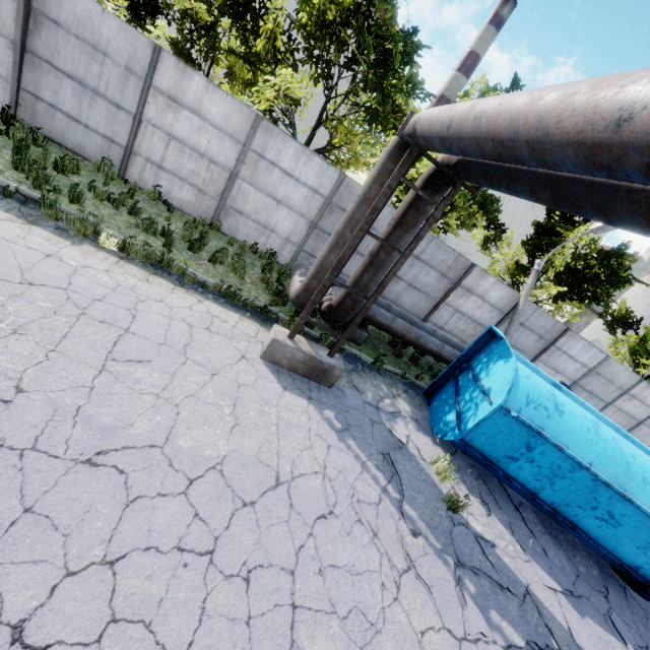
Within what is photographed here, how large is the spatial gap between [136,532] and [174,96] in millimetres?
10474

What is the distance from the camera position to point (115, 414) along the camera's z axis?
4219 millimetres

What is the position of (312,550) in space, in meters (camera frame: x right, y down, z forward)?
(-0.17, 2.95, 4.24)

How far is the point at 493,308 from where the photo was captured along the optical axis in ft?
43.2

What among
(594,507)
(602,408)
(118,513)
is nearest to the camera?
(118,513)

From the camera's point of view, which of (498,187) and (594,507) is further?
(594,507)

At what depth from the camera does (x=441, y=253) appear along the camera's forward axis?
11.7 m

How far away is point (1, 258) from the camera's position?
517 centimetres

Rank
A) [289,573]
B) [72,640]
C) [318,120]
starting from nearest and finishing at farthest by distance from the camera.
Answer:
1. [72,640]
2. [289,573]
3. [318,120]

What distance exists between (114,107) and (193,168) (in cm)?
242

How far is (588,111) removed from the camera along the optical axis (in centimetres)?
197

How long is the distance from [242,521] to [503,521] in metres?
5.89

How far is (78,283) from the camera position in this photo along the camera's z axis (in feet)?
18.6

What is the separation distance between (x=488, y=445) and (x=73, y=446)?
747 centimetres

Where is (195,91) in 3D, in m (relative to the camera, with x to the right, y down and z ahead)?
(-3.60, -6.47, 9.02)

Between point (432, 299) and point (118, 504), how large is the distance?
11.6 meters

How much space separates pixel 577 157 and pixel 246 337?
6.20 metres

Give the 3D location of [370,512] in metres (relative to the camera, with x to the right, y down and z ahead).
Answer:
(0.73, 3.03, 5.25)

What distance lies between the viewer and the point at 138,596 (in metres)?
3.02

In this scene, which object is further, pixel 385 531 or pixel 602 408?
pixel 602 408

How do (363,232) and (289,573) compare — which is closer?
(289,573)

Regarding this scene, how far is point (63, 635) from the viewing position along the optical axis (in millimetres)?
2604

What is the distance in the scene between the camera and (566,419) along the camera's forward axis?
6.77 meters
